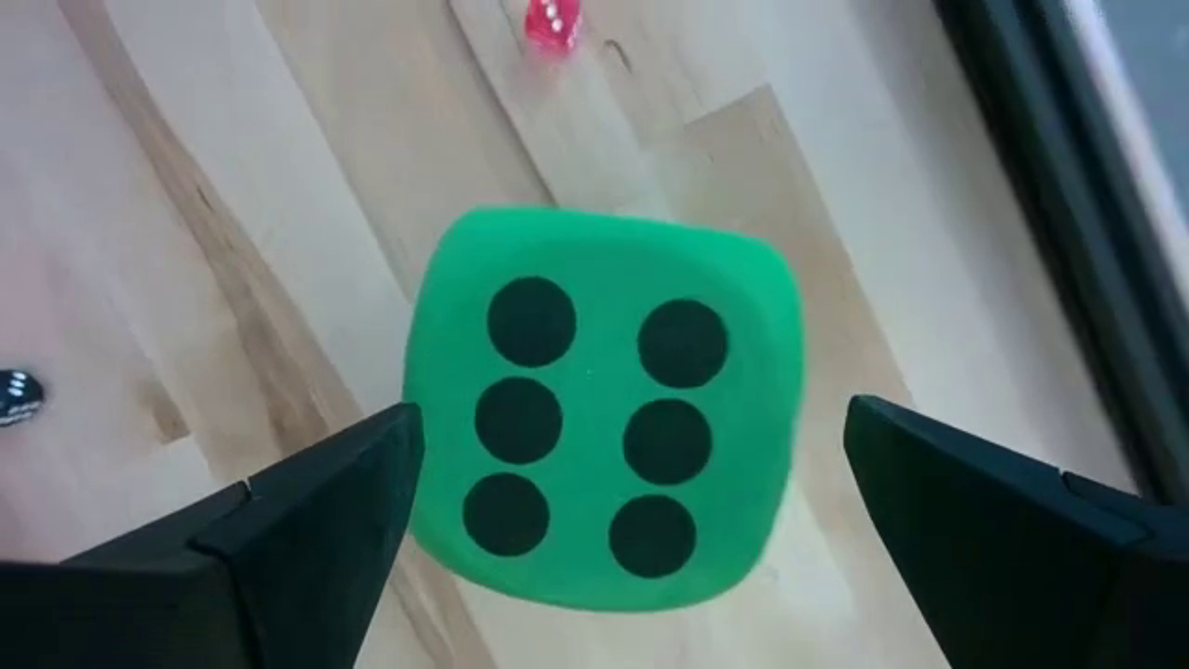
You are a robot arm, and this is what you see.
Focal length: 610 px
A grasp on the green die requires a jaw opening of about 7.3 cm.
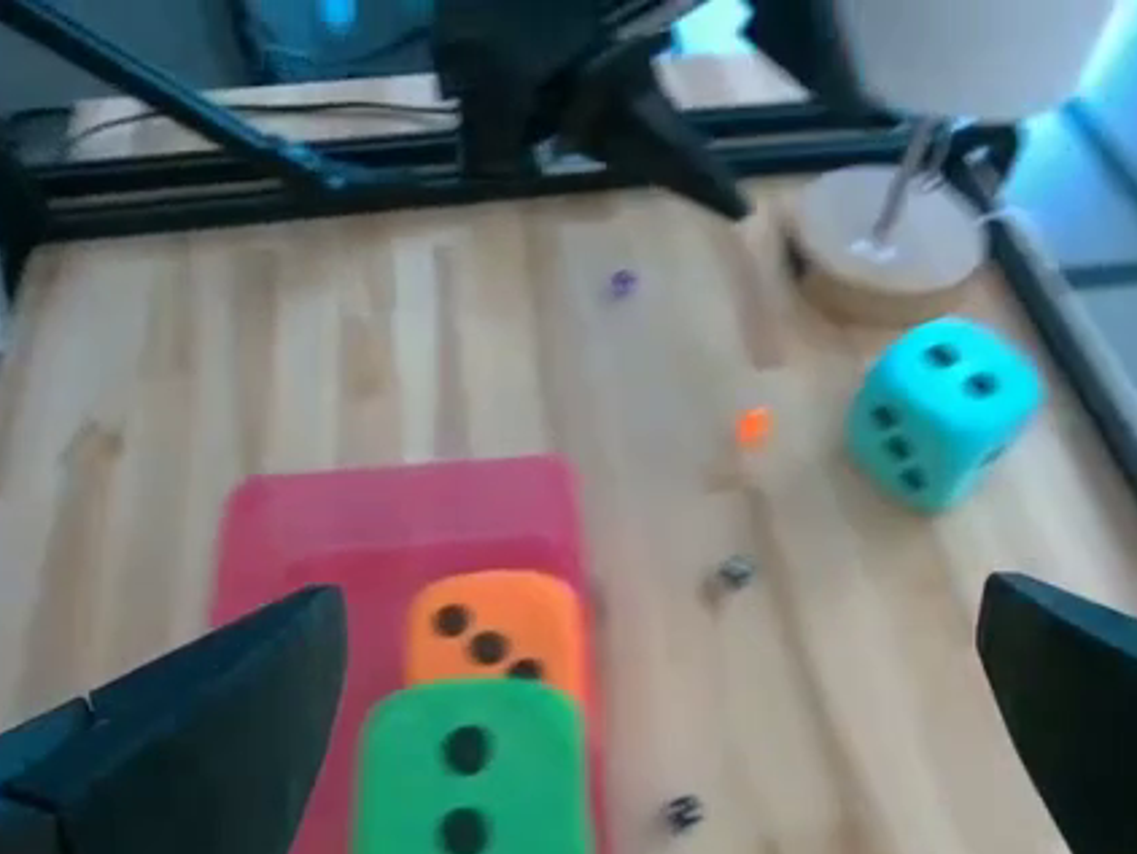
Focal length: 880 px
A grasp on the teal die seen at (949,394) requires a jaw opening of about 10.9 cm.
